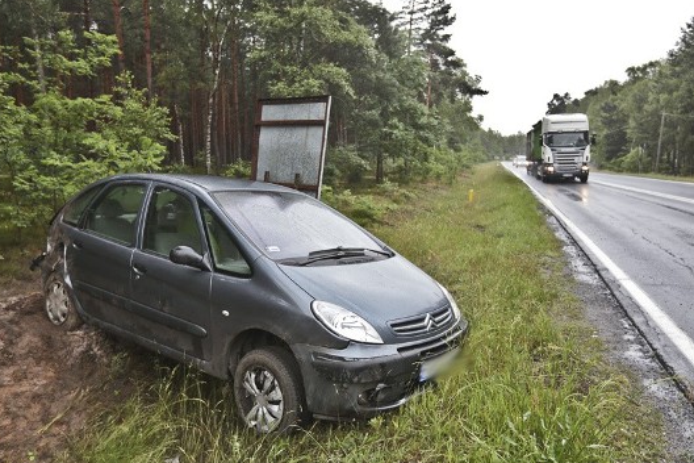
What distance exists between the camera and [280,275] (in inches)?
123

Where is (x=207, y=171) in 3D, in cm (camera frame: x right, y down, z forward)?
(-658, -282, 2249)

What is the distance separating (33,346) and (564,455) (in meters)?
4.53

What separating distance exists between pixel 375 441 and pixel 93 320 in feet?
9.54

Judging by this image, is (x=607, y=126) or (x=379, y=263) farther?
(x=607, y=126)

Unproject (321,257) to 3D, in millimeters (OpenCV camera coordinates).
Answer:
(-189, 191, 3523)

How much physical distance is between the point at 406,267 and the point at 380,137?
44.7 feet

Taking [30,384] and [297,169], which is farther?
[297,169]

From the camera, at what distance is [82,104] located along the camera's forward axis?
7029 millimetres

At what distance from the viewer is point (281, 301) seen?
3.01m

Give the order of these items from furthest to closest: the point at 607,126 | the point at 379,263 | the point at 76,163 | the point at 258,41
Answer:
the point at 607,126 → the point at 258,41 → the point at 76,163 → the point at 379,263

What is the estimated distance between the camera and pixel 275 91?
1293 centimetres

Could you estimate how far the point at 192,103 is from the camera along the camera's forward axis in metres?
32.2

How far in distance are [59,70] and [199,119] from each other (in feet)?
92.1

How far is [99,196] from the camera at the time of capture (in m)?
4.60

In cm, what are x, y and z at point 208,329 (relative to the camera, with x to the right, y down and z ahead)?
(-98, 70, 338)

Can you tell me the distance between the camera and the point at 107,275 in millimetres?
4139

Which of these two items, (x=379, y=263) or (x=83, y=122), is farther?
(x=83, y=122)

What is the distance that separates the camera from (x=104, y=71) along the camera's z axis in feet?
87.9

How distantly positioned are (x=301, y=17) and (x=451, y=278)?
1020 centimetres

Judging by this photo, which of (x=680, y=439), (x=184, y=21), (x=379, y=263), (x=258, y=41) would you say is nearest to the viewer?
(x=680, y=439)

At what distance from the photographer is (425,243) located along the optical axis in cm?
827

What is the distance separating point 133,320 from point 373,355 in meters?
2.21
